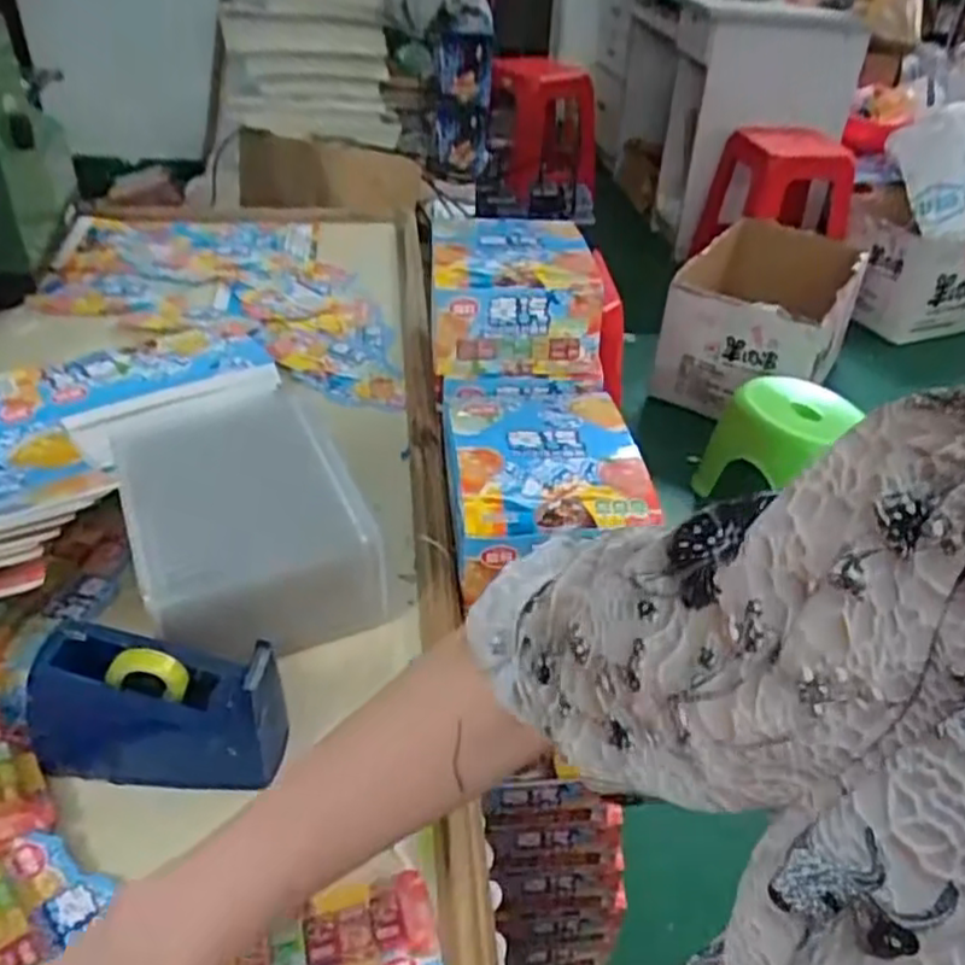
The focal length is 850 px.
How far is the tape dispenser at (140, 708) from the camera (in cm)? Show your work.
Opposite edges: (25, 695), (289, 724)
Actual size ≈ 15.6 cm
Apparent size = √((289 − 25)² + (724 − 695)²) = 266 px
Depth = focal length × actual size / apparent size = 850 × 15.6 / 266 = 49.8 cm
